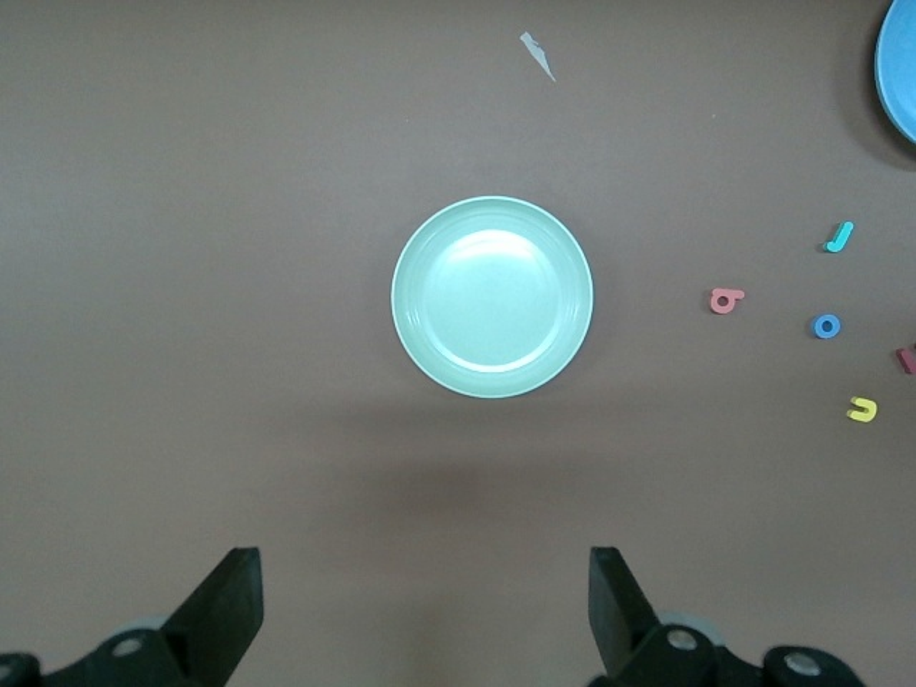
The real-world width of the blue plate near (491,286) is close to 0.20m.
